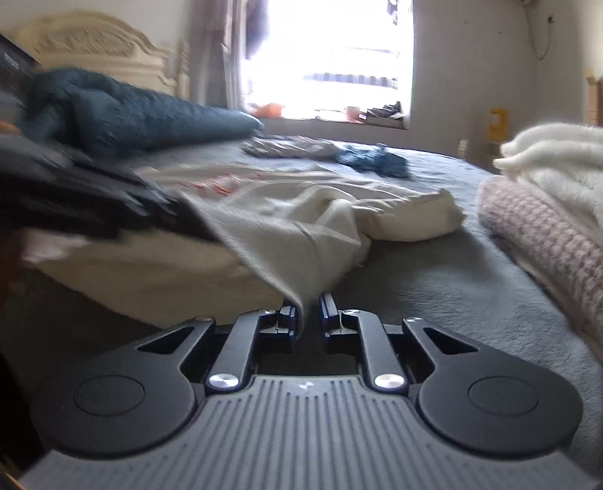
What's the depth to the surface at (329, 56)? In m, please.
2.6 m.

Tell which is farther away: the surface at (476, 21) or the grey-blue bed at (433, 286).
The surface at (476, 21).

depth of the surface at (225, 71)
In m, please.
2.0 m.

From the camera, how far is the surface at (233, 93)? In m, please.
2.1 m.

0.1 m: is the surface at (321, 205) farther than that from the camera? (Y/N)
Y.

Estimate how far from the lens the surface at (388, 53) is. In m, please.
2.5 m.

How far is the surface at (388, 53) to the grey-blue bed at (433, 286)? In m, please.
3.1 m.

